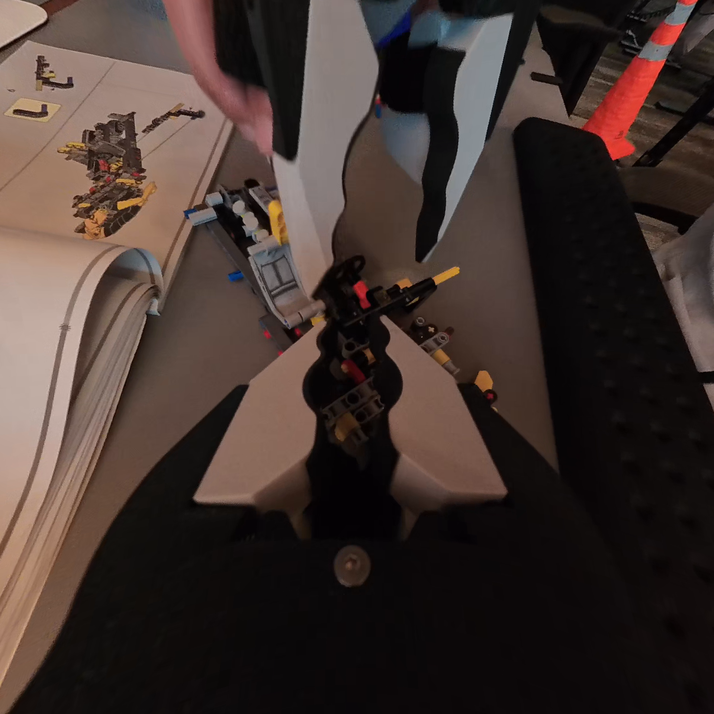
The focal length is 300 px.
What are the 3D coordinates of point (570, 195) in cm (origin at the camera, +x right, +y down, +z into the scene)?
(19.0, -14.4, 26.7)

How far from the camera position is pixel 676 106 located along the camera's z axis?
7.612 ft

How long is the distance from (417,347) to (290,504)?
2.71 inches

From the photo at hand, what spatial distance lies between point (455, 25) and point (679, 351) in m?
0.232

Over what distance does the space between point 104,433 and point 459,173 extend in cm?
20.9

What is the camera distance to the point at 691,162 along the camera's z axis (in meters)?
1.936

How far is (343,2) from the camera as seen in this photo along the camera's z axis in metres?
0.079

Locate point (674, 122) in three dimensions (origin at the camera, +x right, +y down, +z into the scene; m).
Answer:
(2.348, -1.737, 2.219)

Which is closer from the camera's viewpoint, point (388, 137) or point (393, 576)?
point (393, 576)

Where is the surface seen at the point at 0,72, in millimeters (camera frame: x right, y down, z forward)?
(-297, -237, 250)

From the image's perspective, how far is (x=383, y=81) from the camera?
139 mm

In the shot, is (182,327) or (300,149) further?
(182,327)

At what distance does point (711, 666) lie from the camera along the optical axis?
0.405 ft

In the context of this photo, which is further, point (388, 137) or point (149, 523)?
point (388, 137)

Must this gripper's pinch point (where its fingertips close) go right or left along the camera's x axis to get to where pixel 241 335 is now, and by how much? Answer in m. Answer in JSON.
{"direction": "left", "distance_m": 0.070}

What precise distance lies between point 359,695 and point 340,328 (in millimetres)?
131

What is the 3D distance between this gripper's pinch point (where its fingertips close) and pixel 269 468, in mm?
94

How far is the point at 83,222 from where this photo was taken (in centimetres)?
19.3

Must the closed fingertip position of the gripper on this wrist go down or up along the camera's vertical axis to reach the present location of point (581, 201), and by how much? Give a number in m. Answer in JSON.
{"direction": "up", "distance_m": 0.123}

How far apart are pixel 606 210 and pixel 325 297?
0.903 feet

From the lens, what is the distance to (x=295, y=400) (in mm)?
90

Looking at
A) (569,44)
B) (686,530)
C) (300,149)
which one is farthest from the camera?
(569,44)

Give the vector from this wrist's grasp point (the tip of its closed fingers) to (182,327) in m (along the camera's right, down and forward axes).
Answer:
(-0.103, -0.003, 0.024)

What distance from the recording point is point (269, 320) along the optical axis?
0.176 metres

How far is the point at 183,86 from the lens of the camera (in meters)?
0.281

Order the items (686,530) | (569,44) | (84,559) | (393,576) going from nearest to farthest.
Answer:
(393,576)
(84,559)
(686,530)
(569,44)

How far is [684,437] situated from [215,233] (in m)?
0.307
